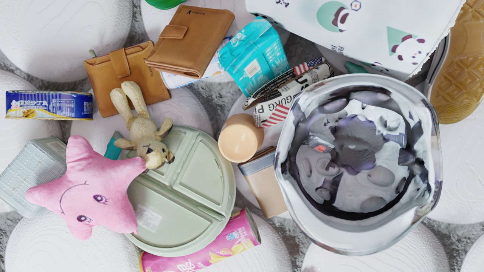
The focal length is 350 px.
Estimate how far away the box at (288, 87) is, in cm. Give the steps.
Endpoints: (255, 125), (331, 65)
Physical span ≈ 15.6 cm
Span in pixels = √((331 − 255)² + (125 − 65)²) = 97 px
Distance = focal length × physical span ÷ span in pixels = 350 × 15.6 ÷ 97 = 56.3 cm
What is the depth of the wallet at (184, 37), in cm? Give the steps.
Endpoints: (145, 62), (233, 13)
Physical span ≈ 16.4 cm
Span in pixels = √((233 − 145)² + (62 − 13)²) = 101 px
Distance = focal length × physical span ÷ span in pixels = 350 × 16.4 ÷ 101 = 56.8 cm
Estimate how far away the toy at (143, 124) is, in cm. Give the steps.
Endpoints: (110, 93), (174, 159)
Physical span ≈ 15.4 cm
Span in pixels = √((174 − 110)² + (159 − 93)²) = 92 px
Distance = focal length × physical span ÷ span in pixels = 350 × 15.4 ÷ 92 = 58.6 cm
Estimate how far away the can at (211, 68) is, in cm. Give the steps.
Endpoints: (160, 74), (232, 37)
Physical span ≈ 13.8 cm
Span in pixels = √((232 − 160)² + (74 − 37)²) = 81 px
Distance = focal length × physical span ÷ span in pixels = 350 × 13.8 ÷ 81 = 59.6 cm
